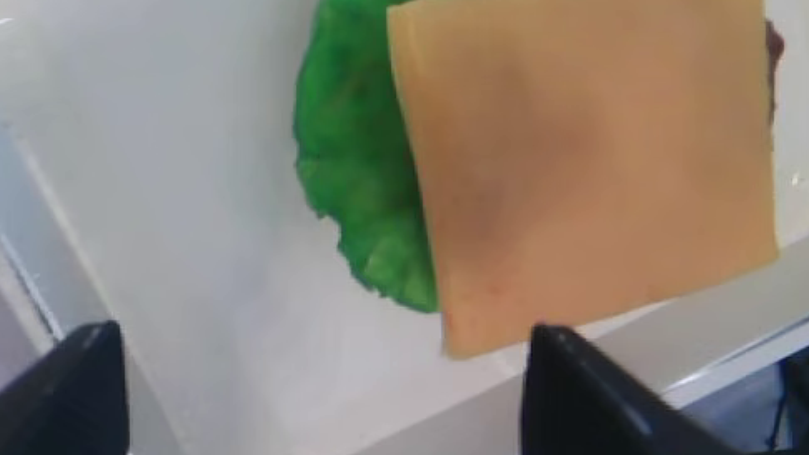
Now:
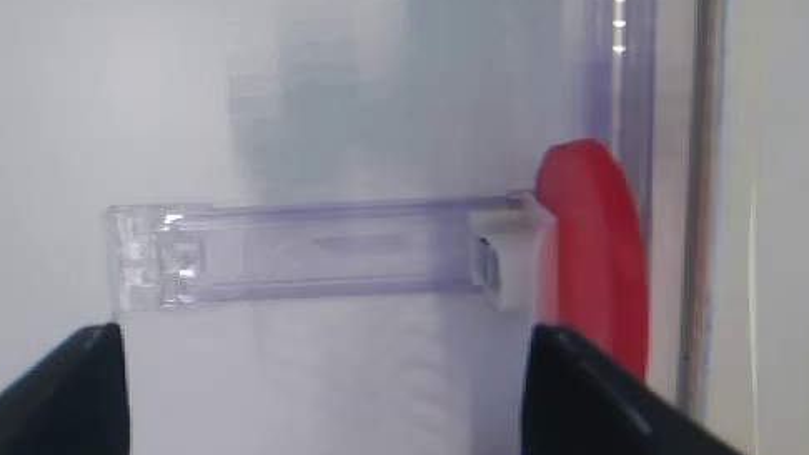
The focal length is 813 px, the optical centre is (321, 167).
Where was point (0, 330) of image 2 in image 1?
out of view
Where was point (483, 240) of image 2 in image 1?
out of view
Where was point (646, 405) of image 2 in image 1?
on the gripper
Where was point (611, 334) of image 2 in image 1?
out of view
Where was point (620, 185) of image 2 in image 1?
out of view
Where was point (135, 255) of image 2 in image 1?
out of view
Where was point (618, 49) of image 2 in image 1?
out of view
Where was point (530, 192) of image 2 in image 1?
out of view
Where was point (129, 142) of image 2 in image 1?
out of view
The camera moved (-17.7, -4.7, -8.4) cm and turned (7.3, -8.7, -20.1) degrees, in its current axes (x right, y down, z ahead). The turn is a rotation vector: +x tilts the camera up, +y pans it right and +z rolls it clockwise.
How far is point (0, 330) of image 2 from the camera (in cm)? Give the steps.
Same point in image 1: out of view, so can't triangulate
Estimated depth: about 29.0 cm
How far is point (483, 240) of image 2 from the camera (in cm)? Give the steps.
Same point in image 1: out of view, so can't triangulate
Estimated depth: about 27.1 cm
